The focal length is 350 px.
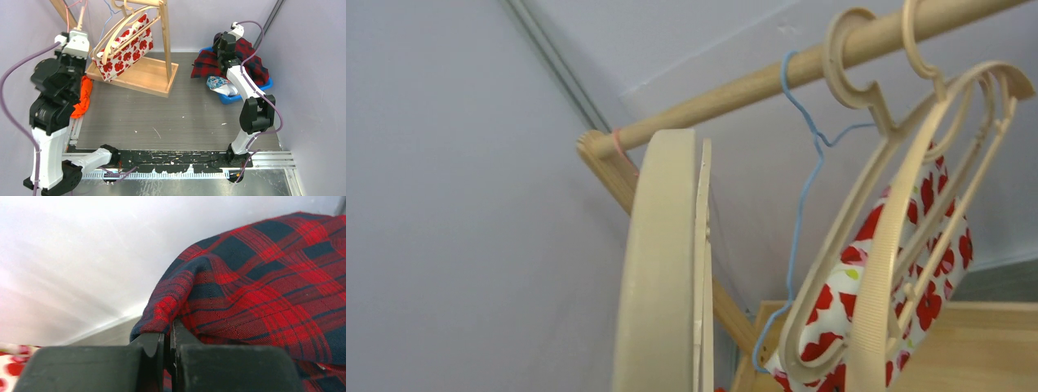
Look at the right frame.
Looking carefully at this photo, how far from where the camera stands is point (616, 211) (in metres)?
0.54

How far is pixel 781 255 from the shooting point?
74.1cm

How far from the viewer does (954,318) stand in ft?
1.66

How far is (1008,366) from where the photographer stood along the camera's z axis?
451 millimetres

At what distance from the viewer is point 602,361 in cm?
47.4
